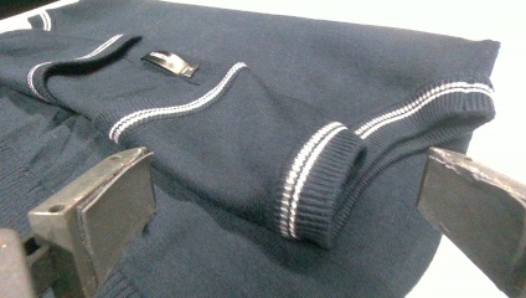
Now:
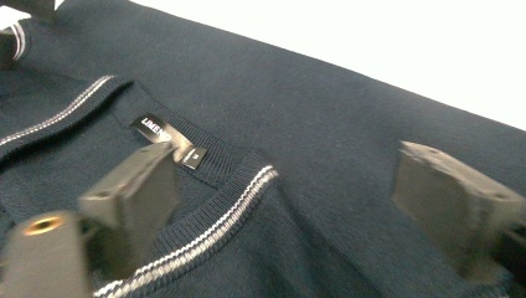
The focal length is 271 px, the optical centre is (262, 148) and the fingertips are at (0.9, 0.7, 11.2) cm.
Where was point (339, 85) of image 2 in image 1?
[292, 27]
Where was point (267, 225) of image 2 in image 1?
[241, 92]
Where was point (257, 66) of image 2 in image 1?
[234, 24]
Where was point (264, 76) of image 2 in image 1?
[240, 29]
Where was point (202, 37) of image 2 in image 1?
[192, 13]
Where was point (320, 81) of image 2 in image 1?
[279, 26]
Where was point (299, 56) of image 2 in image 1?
[264, 14]
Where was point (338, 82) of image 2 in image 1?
[291, 26]
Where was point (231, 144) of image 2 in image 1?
[216, 63]
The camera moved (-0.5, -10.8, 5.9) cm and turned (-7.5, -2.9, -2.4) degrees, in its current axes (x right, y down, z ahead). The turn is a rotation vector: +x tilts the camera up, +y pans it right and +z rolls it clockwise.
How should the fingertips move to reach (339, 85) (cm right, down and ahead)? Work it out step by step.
Same point in image 1: (292, 27)
Lens distortion: small
With the camera's turn undone = (292, 27) rotated by (7.5, 2.9, 2.4) degrees = (315, -18)
Shift in y = -18 - 85 = -103 px
Pixels from centre = -18 - 148 = -166 px
Depth = (focal length * move down - pixels from centre * move ahead) / shift = (271 * (-10.8) - (-166) * 5.9) / (-103) = (-2926.8 - (-979.4)) / (-103) = -1947.4 / (-103) = 18.9 cm
Right of the camera = (x - centre x) * depth / focal length = (339 - 262) * 18.9 / 271 = 5.4 cm
Down from the camera = (y - centre y) * depth / focal length = (85 - 148) * 18.9 / 271 = -4.4 cm
From the fingertips = (right, down, depth) - fingertips = (5.4, -4.4, 18.9) - (0.9, 0.7, 11.2) = (4.5, -5.1, 7.7) cm
Would the fingertips close on that exact spot? no
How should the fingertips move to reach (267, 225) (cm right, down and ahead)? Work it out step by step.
Same point in image 1: (241, 92)
Lens distortion: small
With the camera's turn undone = (241, 92) rotated by (7.5, 2.9, 2.4) degrees = (257, 53)
Shift in y = 53 - 225 = -172 px
Pixels from centre = 53 - 148 = -95 px
Depth = (focal length * move down - pixels from centre * move ahead) / shift = (271 * (-10.8) - (-95) * 5.9) / (-172) = (-2926.8 - (-560.5)) / (-172) = -2366.3 / (-172) = 13.8 cm
Right of the camera = (x - centre x) * depth / focal length = (267 - 262) * 13.8 / 271 = 0.3 cm
Down from the camera = (y - centre y) * depth / focal length = (225 - 148) * 13.8 / 271 = 3.9 cm
From the fingertips = (right, down, depth) - fingertips = (0.3, 3.9, 13.8) - (0.9, 0.7, 11.2) = (-0.6, 3.2, 2.6) cm
Would the fingertips close on that exact spot? no
